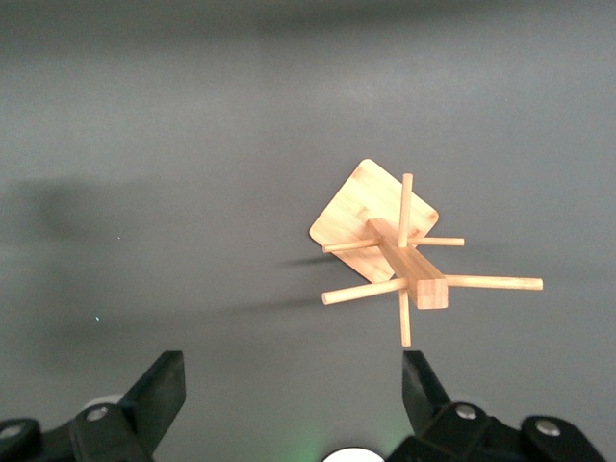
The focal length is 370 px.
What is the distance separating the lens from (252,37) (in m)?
0.585

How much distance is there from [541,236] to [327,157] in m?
0.385

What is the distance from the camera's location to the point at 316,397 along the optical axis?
0.681 meters

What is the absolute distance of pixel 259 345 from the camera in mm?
667

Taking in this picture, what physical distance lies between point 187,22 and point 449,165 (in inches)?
18.84

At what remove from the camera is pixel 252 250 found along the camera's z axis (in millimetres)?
639

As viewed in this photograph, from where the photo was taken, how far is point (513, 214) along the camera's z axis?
0.621 m

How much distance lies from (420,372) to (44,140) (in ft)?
2.346

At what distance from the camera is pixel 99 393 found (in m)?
0.688

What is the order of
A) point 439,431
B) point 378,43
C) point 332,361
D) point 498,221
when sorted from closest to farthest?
point 439,431 → point 378,43 → point 498,221 → point 332,361

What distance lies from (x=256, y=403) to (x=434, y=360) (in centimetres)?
33.4

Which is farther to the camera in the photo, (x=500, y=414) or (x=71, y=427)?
(x=500, y=414)

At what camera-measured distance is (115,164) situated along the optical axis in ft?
2.035

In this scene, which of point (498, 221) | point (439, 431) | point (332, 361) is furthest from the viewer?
point (332, 361)

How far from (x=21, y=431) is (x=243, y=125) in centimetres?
55.9

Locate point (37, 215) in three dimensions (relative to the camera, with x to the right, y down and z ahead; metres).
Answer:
(-0.472, -0.030, 0.637)

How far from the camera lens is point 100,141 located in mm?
615

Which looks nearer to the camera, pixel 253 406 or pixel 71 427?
pixel 71 427

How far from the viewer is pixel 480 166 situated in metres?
0.610

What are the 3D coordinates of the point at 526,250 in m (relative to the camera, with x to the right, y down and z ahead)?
(0.367, 0.031, 0.630)

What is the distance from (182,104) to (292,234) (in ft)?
0.911

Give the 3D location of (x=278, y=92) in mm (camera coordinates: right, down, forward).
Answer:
(-51, -224, 597)
